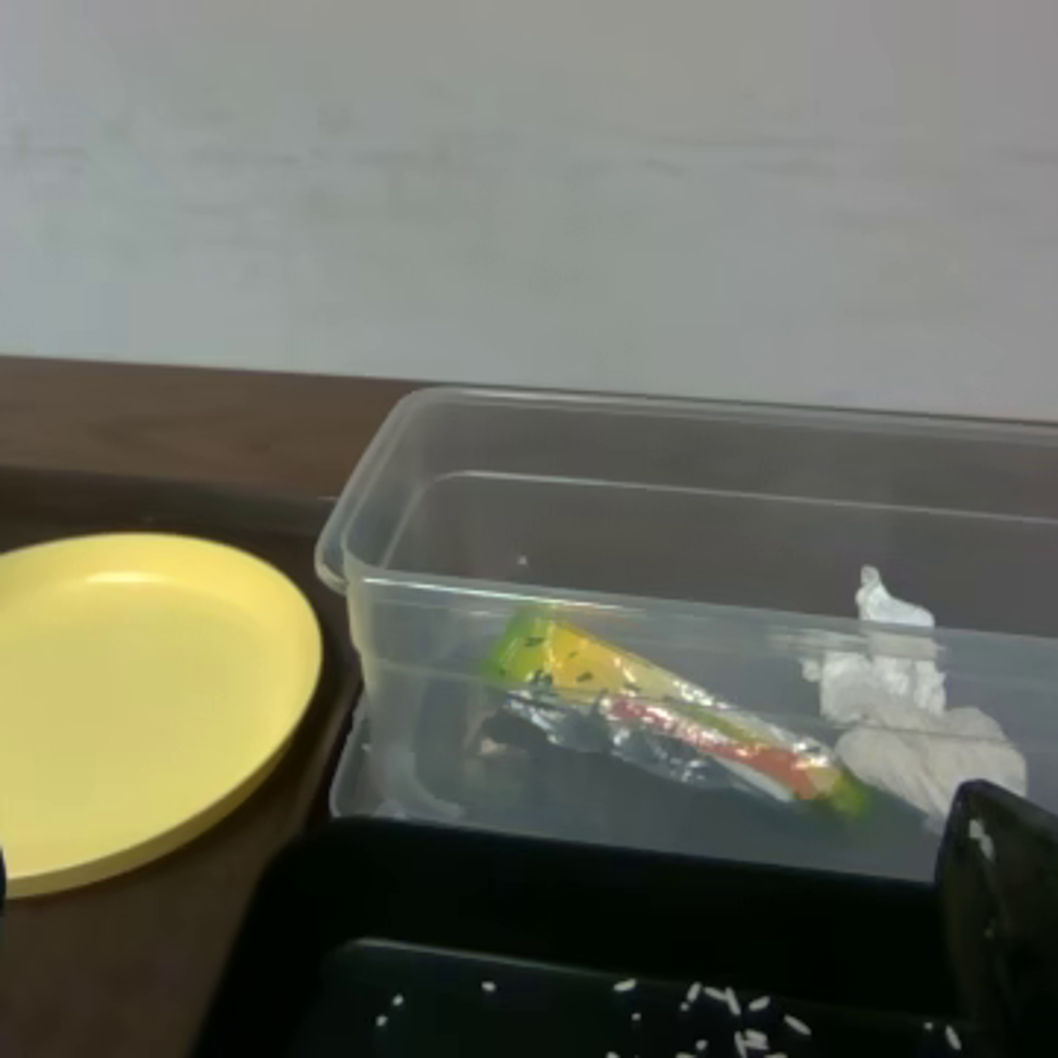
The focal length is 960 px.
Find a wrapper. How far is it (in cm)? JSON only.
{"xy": [592, 692], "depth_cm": 27.7}
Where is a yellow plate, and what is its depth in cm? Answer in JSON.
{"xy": [83, 680], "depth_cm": 36.5}
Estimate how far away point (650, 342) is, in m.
0.586
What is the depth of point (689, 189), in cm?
53.8
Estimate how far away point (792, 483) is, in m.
0.346
